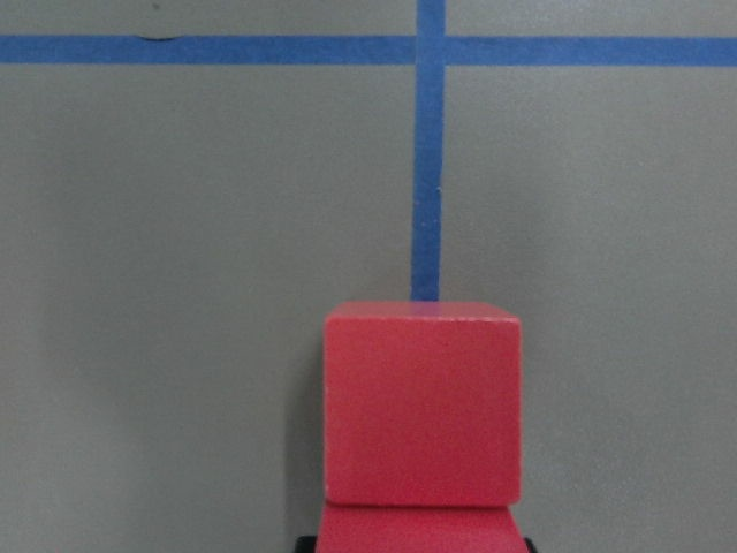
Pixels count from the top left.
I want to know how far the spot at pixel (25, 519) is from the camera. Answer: ~19.2 centimetres
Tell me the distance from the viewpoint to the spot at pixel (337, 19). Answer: ~18.5 centimetres
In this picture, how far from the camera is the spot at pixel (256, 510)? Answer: ~19.0 centimetres
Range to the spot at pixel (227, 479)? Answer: ~19.0 centimetres
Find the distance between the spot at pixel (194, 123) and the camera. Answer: ~18.7 centimetres
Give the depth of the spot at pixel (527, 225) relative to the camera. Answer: ~18.5 centimetres
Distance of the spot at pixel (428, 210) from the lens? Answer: ~18.5 centimetres
